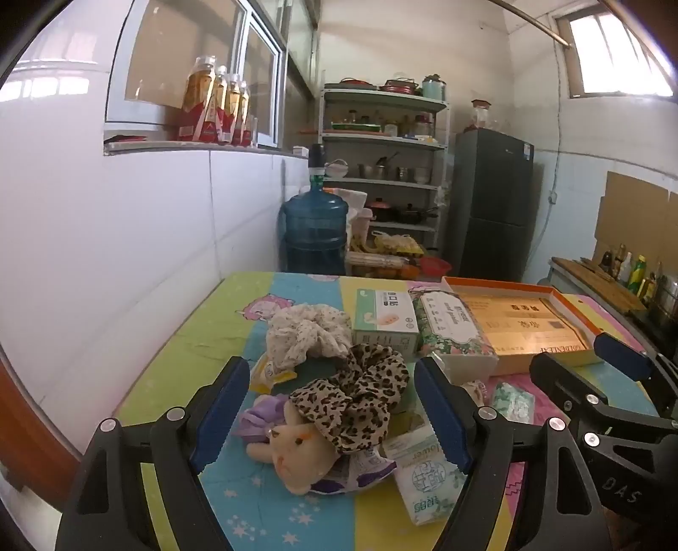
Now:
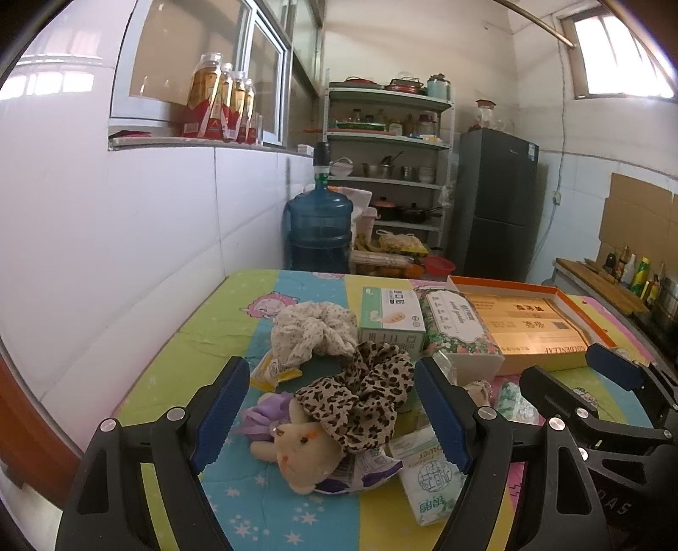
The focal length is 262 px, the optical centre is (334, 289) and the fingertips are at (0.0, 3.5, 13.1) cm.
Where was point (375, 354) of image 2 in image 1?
[368, 356]
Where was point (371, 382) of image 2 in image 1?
[365, 383]
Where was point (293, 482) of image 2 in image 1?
[288, 482]
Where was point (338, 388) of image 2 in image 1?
[332, 389]
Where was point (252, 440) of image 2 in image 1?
[248, 441]
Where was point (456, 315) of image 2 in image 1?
[450, 316]
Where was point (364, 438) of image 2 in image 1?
[357, 438]
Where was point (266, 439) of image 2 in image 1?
[262, 441]
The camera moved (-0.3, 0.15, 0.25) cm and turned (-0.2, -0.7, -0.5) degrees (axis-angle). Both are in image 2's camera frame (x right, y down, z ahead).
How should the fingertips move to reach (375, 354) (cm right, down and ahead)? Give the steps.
Same point in image 1: (368, 356)
Lens distortion: small
Corrected for the turn = (368, 356) rotated by (0.2, 0.7, 0.5) degrees = (371, 355)
Parallax in x = 371 − 375 = -4 px, too small to triangulate
Depth by eye ≈ 21.0 cm
Right of the camera = (x − centre x) × depth ÷ focal length = (375 − 334) × 21.0 ÷ 262 = 3.3 cm
Down from the camera = (y − centre y) × depth ÷ focal length = (354 − 289) × 21.0 ÷ 262 = 5.2 cm
From the fingertips = (right, down, depth) − fingertips = (3.3, 5.2, 21.0) − (0.0, 3.5, 13.1) = (3.3, 1.7, 7.9) cm
Between the fingers? no
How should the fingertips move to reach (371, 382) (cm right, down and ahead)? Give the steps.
Same point in image 1: (365, 383)
Lens distortion: small
Corrected for the turn = (365, 383) rotated by (0.2, 0.7, 0.5) degrees = (367, 382)
Parallax in x = 367 − 371 = -4 px, too small to triangulate
Depth by eye ≈ 18.9 cm
Right of the camera ≈ 2.9 cm
Down from the camera ≈ 7.0 cm
From the fingertips = (right, down, depth) − fingertips = (2.9, 7.0, 18.9) − (0.0, 3.5, 13.1) = (2.9, 3.5, 5.8) cm
Between the fingers? no
